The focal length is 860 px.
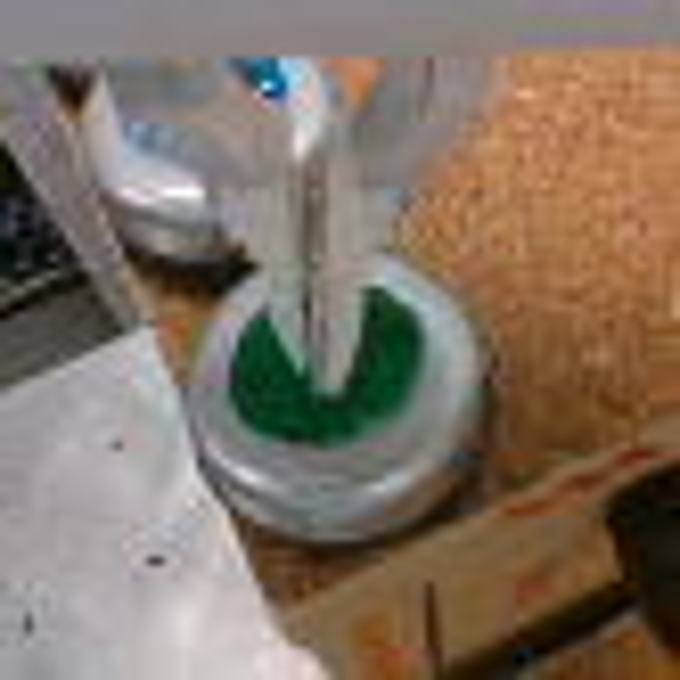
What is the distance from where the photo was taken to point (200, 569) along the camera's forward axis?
64.2 centimetres

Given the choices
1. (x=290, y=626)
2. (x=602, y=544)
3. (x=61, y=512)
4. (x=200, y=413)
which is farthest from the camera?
(x=61, y=512)

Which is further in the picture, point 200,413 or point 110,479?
point 110,479

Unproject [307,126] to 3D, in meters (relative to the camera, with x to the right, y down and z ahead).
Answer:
(-0.008, -0.053, 0.213)

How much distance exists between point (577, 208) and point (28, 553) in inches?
21.85

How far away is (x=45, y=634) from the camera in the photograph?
24.78 inches

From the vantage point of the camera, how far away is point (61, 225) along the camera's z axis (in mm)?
1321

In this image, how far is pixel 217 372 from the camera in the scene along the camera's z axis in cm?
18.5

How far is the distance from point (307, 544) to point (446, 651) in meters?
0.178

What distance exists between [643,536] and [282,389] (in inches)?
5.42

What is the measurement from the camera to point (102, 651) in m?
0.621

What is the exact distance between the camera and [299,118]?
0.703 ft

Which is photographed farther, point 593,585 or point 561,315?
point 593,585

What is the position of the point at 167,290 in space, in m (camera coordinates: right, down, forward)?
(-0.047, -0.014, 0.238)

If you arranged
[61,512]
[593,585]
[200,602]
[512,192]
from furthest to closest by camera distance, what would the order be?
1. [61,512]
2. [200,602]
3. [593,585]
4. [512,192]

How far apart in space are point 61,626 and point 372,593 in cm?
48.5

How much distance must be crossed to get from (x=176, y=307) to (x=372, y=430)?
8.5 cm

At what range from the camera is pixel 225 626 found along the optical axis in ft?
2.036

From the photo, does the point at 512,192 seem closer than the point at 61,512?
Yes

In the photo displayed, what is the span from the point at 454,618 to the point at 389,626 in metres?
0.048

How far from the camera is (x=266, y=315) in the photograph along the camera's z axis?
0.613 feet

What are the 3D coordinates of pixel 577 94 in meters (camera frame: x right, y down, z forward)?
(0.071, -0.073, 0.258)

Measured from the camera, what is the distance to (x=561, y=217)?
238 mm
